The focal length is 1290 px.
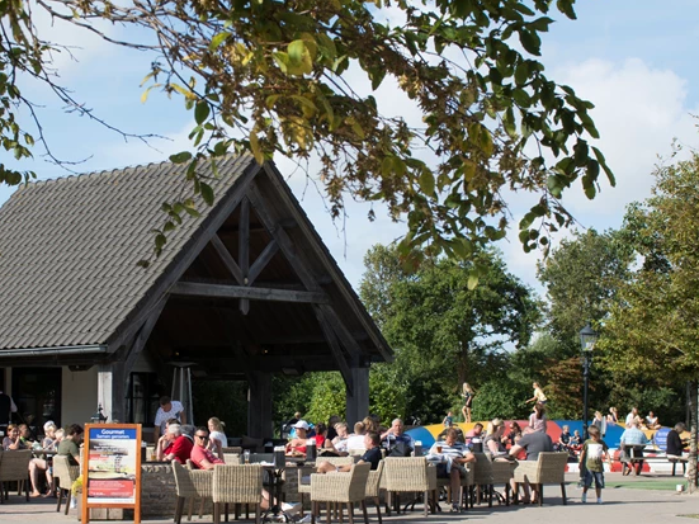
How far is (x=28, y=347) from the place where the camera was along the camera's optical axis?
2257 centimetres

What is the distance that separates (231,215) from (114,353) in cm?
444

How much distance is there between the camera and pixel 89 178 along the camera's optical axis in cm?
2904

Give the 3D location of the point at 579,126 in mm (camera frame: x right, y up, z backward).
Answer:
(1092, 644, -6274)

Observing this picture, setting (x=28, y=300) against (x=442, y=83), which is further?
(x=28, y=300)

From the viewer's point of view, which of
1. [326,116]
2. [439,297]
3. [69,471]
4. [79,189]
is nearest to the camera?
[326,116]

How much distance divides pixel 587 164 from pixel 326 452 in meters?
15.1

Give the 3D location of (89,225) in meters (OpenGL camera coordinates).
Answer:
(-5.37, 0.76, -26.44)

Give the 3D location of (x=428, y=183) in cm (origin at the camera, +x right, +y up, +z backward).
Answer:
(36, 36, -595)

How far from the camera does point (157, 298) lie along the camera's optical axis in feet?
73.4

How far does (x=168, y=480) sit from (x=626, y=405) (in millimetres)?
41725

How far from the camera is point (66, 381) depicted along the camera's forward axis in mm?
26662

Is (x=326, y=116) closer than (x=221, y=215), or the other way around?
(x=326, y=116)

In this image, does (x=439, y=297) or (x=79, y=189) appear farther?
(x=439, y=297)

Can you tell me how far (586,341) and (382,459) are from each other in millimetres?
11785

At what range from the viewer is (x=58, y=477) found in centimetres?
1849

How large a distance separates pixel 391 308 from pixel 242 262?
45.0m

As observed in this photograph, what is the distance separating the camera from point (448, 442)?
20731 millimetres

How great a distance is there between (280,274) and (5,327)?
235 inches

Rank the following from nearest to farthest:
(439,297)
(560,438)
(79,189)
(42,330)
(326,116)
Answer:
(326,116)
(42,330)
(79,189)
(560,438)
(439,297)

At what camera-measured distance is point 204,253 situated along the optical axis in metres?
26.4

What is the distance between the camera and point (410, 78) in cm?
622

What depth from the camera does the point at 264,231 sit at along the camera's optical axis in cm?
2590
